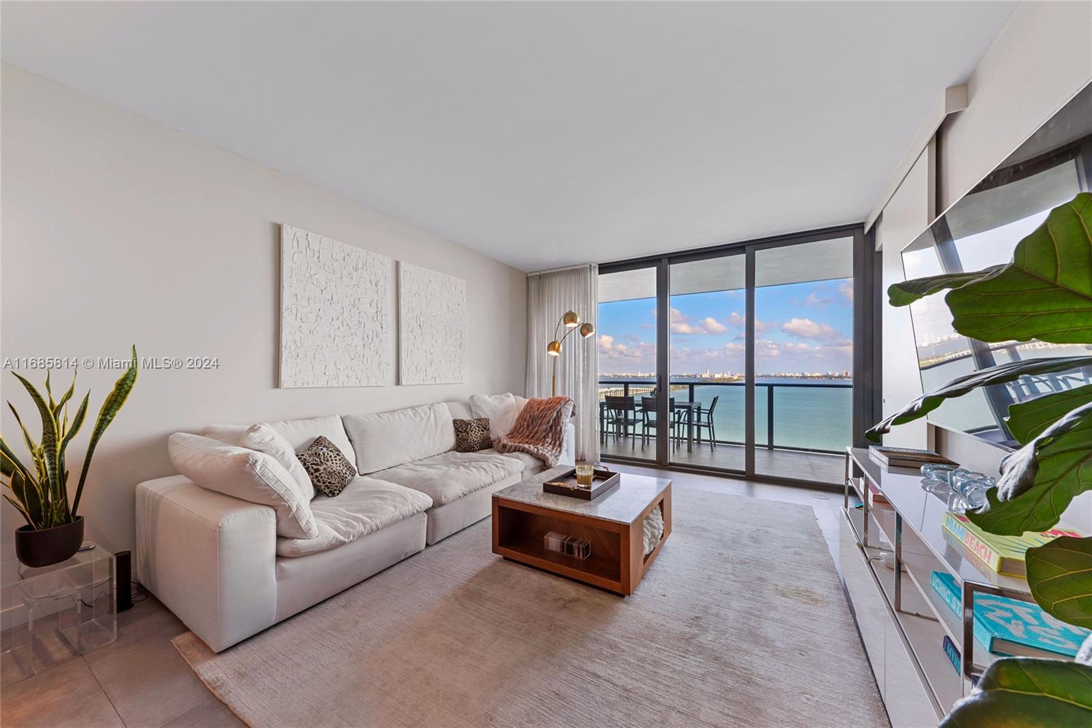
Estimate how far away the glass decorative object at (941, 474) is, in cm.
178.1
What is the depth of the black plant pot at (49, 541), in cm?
165.2
